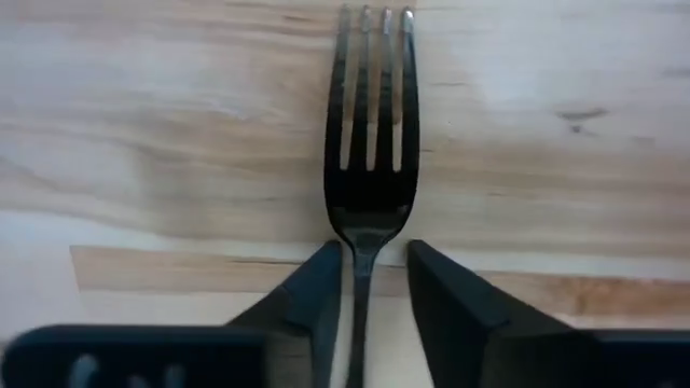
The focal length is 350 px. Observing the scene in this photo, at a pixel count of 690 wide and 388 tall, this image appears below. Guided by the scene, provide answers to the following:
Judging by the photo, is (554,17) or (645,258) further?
(645,258)

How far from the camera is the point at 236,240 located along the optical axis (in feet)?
0.33

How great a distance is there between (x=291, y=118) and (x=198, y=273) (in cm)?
5.5

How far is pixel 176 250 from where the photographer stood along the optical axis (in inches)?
4.00

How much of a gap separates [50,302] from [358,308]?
0.316 feet

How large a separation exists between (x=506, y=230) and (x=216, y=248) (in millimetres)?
84

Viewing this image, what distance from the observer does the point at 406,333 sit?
4.52 inches

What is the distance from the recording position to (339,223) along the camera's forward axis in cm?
9.0

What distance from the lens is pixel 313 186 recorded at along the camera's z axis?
0.311 feet

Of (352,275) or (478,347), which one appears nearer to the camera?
(478,347)

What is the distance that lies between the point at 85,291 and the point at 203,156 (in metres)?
0.06

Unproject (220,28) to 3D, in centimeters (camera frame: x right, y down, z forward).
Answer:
(-2.9, -3.9, 8.0)

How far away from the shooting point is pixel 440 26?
0.264ft

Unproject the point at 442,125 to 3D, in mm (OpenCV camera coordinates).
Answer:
(24, -18, 89)

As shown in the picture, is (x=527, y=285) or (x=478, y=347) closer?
(x=478, y=347)

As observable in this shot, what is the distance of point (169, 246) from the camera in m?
0.10

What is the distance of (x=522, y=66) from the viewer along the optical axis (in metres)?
0.08
